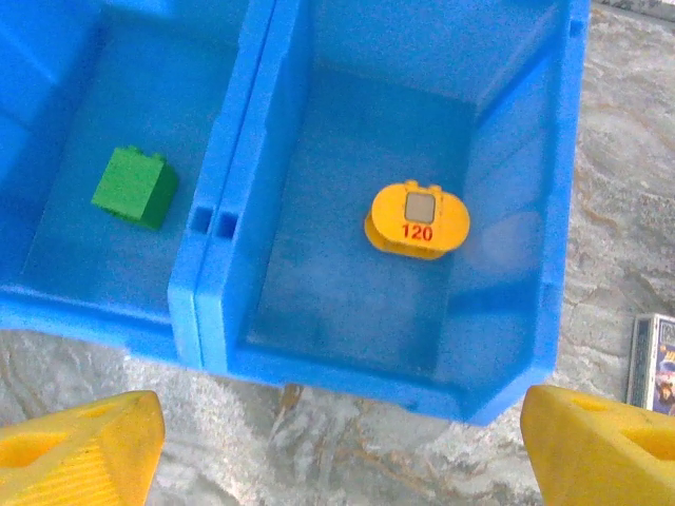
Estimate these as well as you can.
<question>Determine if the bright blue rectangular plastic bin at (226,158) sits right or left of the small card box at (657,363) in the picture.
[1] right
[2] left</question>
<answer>2</answer>
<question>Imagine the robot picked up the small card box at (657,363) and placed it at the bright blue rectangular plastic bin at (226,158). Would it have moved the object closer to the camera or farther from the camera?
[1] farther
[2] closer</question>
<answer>2</answer>
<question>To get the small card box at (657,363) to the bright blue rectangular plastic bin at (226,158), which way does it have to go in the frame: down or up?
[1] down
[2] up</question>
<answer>2</answer>
